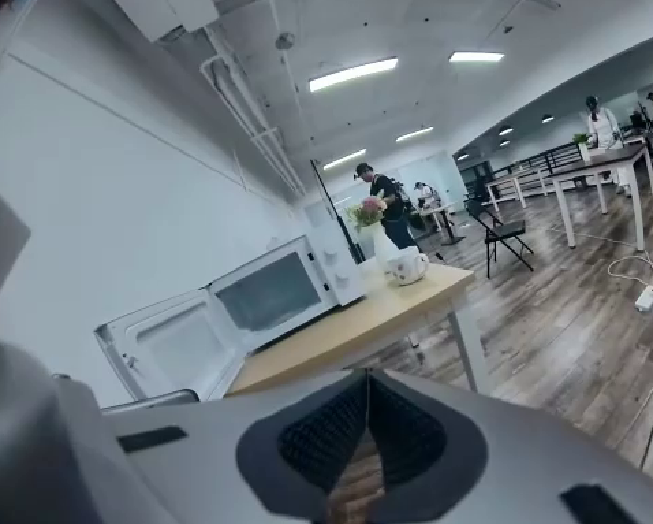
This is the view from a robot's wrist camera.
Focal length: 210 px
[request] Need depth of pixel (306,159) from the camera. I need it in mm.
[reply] 5193
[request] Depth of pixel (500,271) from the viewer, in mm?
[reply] 1630
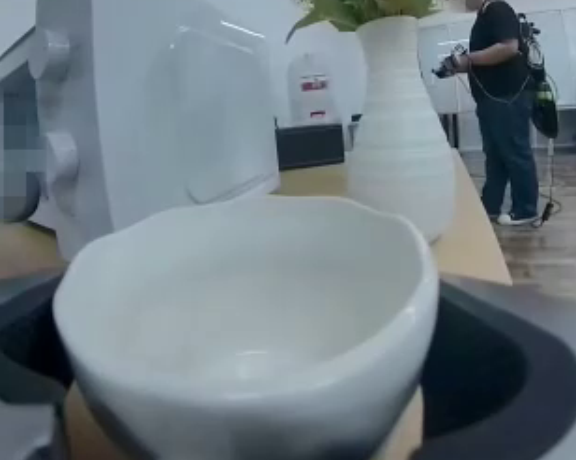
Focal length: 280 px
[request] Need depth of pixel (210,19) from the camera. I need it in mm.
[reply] 224
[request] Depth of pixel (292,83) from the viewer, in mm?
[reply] 1836
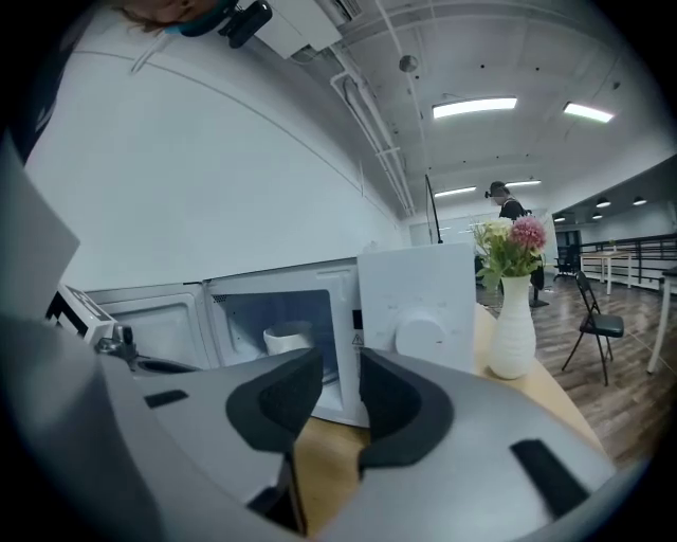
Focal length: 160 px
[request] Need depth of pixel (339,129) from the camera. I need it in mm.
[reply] 1865
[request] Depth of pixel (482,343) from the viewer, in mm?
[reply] 342
